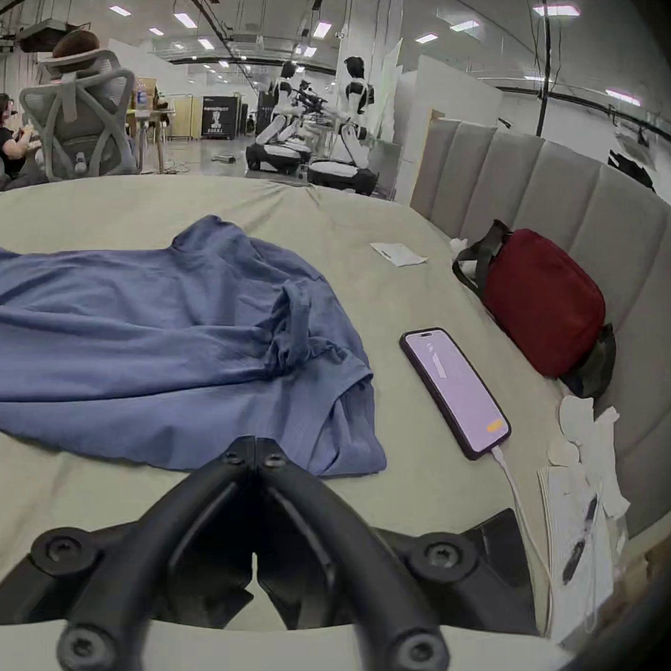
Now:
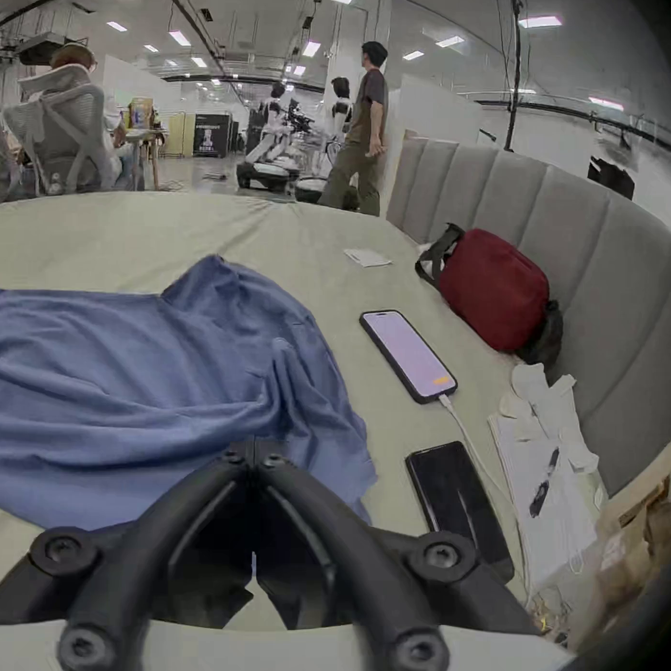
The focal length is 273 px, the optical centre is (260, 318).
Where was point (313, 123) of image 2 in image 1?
[326, 104]
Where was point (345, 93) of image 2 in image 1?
[360, 73]
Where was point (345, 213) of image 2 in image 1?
[368, 200]
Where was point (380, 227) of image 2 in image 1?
[407, 217]
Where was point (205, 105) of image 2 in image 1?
[213, 87]
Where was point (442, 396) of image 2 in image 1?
[495, 448]
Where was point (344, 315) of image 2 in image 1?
[380, 330]
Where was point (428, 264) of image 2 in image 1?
[467, 265]
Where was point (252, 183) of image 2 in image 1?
[262, 165]
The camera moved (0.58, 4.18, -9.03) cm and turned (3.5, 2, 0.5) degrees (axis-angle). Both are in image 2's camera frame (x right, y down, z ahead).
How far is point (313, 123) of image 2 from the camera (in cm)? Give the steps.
Same point in image 1: (326, 104)
Lens distortion: too large to triangulate
Estimated depth ≈ 222.4 cm
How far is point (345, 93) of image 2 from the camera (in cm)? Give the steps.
Same point in image 1: (360, 73)
Lens distortion: too large to triangulate
Estimated depth ≈ 209.2 cm
